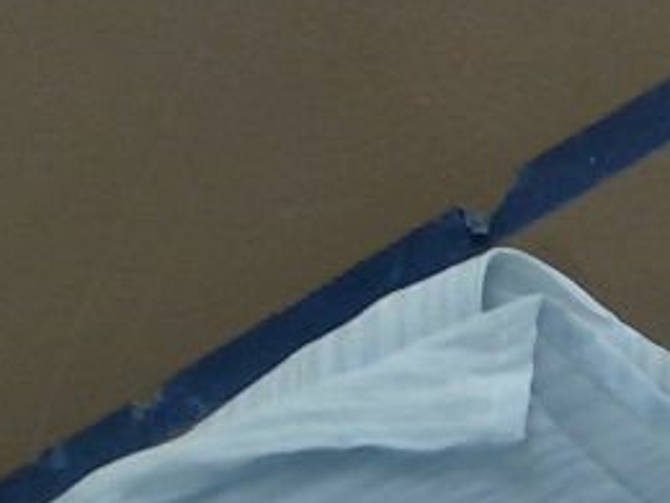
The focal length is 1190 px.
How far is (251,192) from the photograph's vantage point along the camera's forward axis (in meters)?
0.225

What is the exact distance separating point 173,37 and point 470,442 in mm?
92

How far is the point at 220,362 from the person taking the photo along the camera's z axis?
0.229m

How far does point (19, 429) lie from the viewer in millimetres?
235

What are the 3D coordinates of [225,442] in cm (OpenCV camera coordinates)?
(-2.0, 3.5, 22.2)

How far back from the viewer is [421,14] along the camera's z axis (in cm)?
21.7

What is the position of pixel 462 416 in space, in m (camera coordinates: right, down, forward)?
(0.022, 0.029, 0.215)

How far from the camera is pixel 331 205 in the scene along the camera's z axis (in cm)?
22.3

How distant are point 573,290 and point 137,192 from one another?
83 mm

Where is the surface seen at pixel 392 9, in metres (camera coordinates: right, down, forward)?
(0.011, -0.045, 0.218)

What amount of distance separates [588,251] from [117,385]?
9.2cm

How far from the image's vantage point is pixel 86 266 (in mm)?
230

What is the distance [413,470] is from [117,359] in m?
0.060

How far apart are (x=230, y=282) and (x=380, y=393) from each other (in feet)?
0.115

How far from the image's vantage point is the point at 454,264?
0.723 ft

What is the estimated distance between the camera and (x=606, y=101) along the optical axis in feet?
0.697

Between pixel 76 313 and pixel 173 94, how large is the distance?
4.7 cm

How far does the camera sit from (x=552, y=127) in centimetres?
21.5
